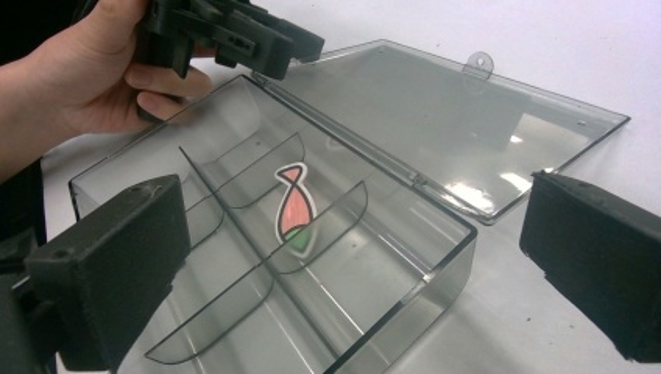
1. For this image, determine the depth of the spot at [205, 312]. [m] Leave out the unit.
0.141
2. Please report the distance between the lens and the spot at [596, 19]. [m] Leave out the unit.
0.238
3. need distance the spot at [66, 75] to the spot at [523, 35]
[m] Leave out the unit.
0.323
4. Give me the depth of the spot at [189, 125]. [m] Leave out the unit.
0.215
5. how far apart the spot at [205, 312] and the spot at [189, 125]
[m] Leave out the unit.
0.123
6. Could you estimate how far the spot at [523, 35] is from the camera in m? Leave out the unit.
0.248
